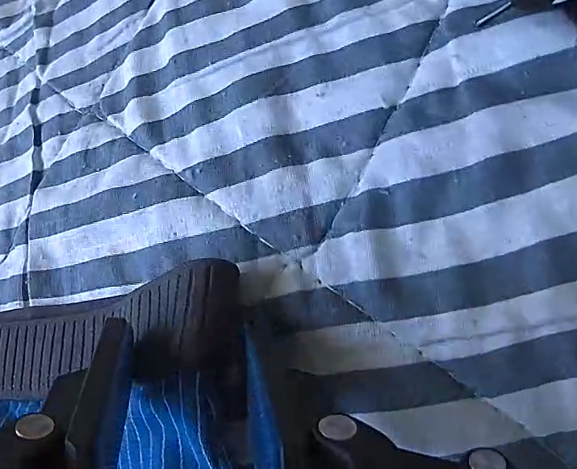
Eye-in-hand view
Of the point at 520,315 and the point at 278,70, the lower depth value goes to the point at 520,315.
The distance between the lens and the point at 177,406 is 11.9 cm.
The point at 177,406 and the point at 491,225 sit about 8.7 cm from each other.
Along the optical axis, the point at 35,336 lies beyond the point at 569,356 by 5.1 cm.
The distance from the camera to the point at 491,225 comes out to 10.7 cm.
